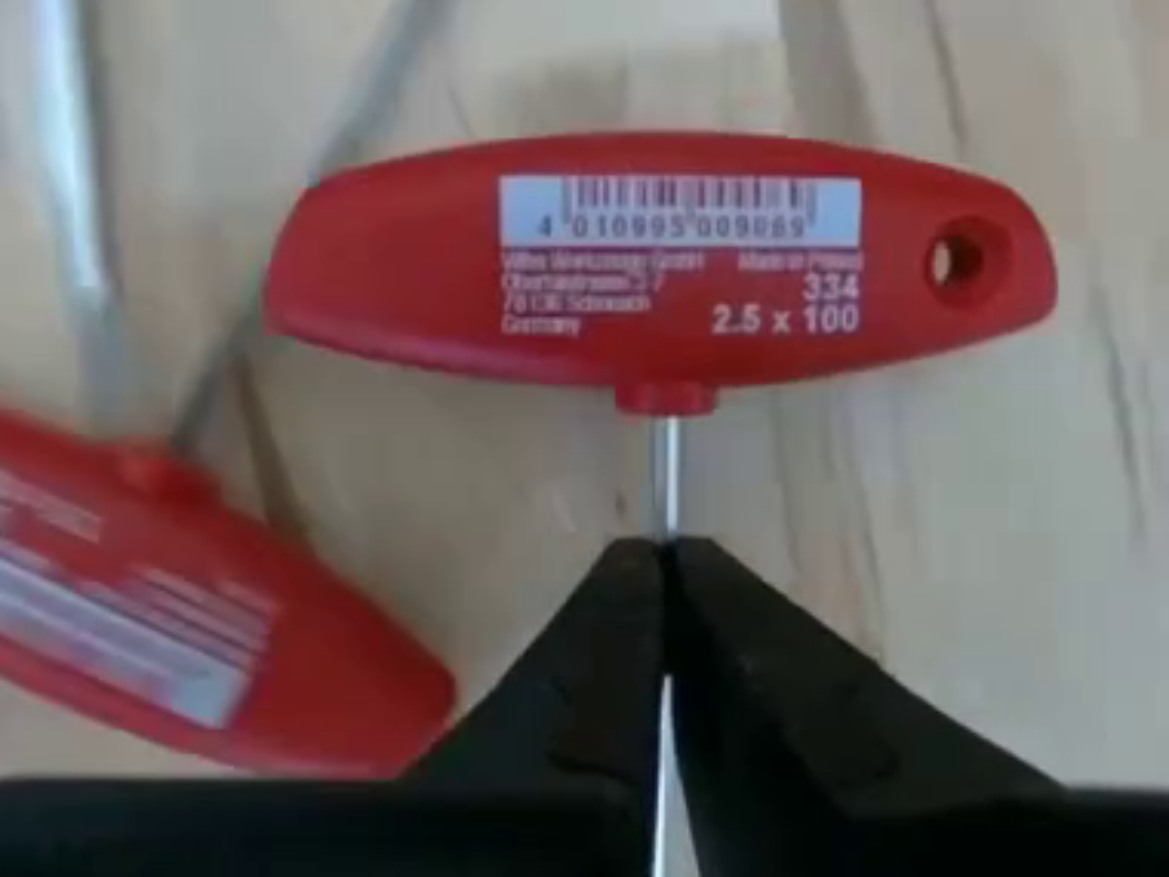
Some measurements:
How broad is the red T-handle key at (659,263) (inches)? Format: JSON
=> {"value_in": 1}
Length of the red T-handle key at (659,263) (longest side) (inches)? Format: JSON
=> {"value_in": 3}
How far off is the red T-handle key at (659,263) from whoever took this picture (inches)? Format: JSON
=> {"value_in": 3}
